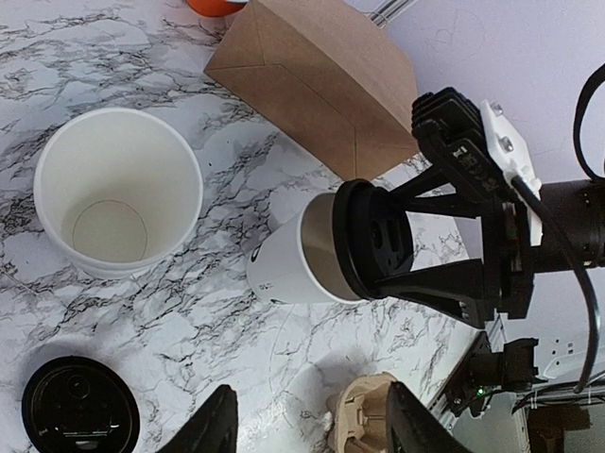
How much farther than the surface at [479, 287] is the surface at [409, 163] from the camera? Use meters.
~0.413 m
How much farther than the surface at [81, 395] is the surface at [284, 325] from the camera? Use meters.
~0.133 m
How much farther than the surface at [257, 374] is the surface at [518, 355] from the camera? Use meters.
~0.136 m
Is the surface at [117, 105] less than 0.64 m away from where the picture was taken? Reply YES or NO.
YES
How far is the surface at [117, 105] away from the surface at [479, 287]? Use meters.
~0.343 m
